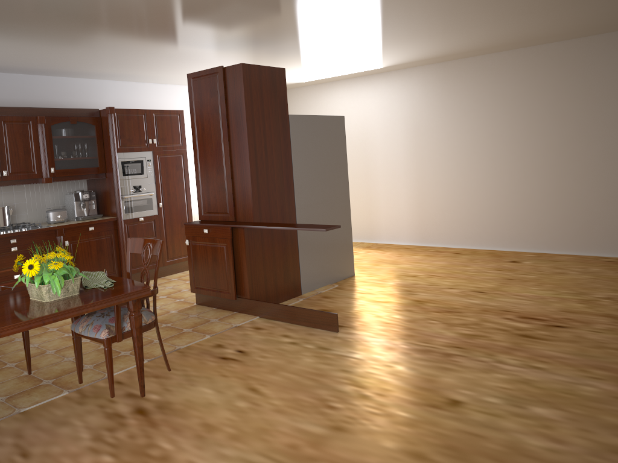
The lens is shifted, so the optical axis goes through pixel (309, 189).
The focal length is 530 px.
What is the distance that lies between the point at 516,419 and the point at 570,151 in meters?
4.32

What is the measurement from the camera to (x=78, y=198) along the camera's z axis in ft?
19.3

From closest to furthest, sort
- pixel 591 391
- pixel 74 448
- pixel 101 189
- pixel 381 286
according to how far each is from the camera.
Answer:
1. pixel 74 448
2. pixel 591 391
3. pixel 381 286
4. pixel 101 189

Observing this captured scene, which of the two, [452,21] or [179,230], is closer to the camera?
[452,21]

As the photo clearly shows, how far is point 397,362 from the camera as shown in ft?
11.2

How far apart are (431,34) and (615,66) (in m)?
2.19

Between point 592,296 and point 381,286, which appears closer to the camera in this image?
point 592,296

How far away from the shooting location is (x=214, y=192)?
4966 mm

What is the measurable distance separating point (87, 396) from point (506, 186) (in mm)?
5239

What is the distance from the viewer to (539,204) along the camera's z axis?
6385 mm

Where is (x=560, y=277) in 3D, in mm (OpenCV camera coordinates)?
(2454, 865, 5197)

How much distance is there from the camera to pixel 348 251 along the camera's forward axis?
19.1ft

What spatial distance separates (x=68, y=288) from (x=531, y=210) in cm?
547

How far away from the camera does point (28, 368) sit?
3094 mm

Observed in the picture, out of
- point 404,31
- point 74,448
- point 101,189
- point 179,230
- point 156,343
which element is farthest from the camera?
point 179,230

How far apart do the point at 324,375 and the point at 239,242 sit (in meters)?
1.68

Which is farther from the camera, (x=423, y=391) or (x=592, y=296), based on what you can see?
(x=592, y=296)

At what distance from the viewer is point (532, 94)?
6.32 meters

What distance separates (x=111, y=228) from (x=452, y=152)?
14.2ft

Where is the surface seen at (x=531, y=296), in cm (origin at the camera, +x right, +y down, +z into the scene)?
(193, 94, 463)

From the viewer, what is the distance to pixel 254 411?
289 centimetres

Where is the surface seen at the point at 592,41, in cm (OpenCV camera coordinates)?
(312, -162, 587)

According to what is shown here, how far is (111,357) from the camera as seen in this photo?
8.86 feet
